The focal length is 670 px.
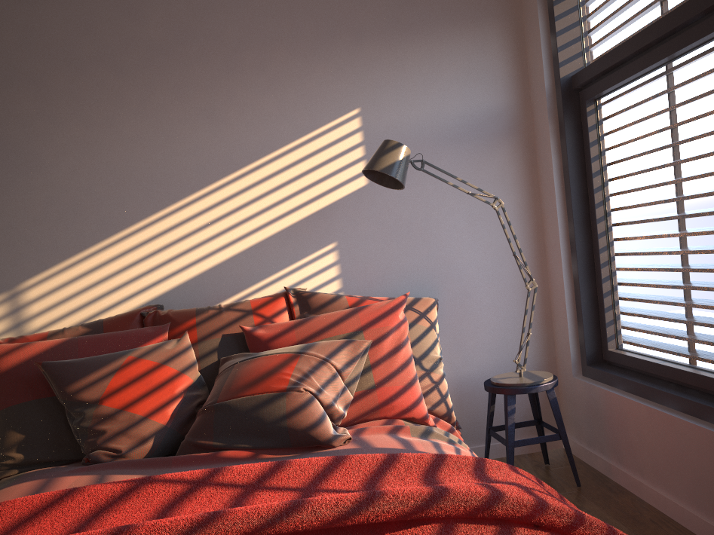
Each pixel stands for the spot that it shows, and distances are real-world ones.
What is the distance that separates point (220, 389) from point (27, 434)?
0.76 metres

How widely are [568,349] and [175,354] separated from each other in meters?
1.90

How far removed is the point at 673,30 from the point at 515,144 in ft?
3.55

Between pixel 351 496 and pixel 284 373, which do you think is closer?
pixel 351 496

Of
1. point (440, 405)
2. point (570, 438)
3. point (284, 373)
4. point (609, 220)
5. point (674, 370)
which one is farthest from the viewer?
point (570, 438)

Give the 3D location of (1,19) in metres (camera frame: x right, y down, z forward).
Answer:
(-1.65, -1.15, 3.18)

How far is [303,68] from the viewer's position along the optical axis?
131 inches

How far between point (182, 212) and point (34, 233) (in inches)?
27.7

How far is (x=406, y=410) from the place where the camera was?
254 centimetres

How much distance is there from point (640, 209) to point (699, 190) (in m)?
0.41

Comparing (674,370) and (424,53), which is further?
(424,53)

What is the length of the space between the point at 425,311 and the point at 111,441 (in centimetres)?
152

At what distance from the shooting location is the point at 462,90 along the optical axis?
3.43m

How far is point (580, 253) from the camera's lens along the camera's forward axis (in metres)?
3.24

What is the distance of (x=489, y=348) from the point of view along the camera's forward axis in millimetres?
3454

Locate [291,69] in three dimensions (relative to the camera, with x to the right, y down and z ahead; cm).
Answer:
(-32, -96, 333)

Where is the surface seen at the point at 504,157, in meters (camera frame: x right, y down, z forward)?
(0.75, -0.56, 3.46)

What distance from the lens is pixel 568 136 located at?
3233 mm

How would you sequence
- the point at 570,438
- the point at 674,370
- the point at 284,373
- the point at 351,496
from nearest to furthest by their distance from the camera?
the point at 351,496
the point at 284,373
the point at 674,370
the point at 570,438

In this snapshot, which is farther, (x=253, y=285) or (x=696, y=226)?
(x=253, y=285)

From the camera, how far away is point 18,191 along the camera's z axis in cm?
319

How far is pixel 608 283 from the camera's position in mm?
3183

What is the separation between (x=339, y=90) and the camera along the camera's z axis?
11.0 feet
